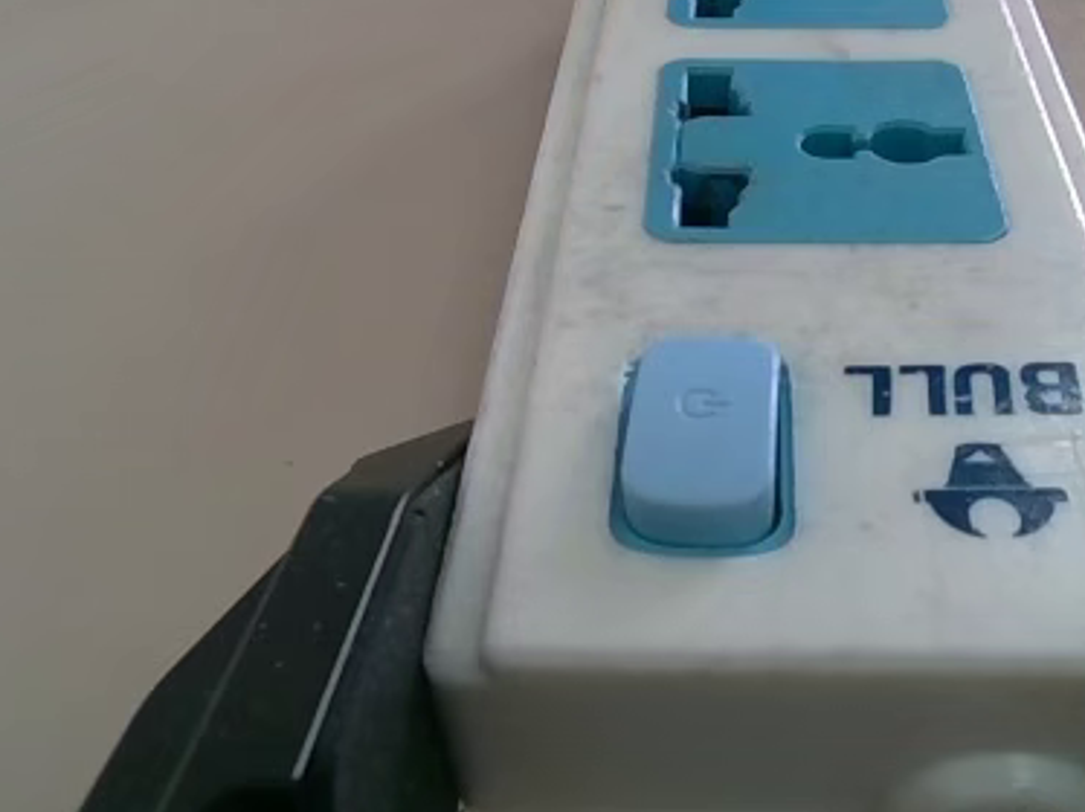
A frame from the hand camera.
Looking at the picture, what's the actual width of the blue switch? -> About 1 cm
Checking: how far is the blue switch from my camera right now? -> About 8 cm
What distance separates the power strip seen at [848, 566] from the camera? -> About 8 cm
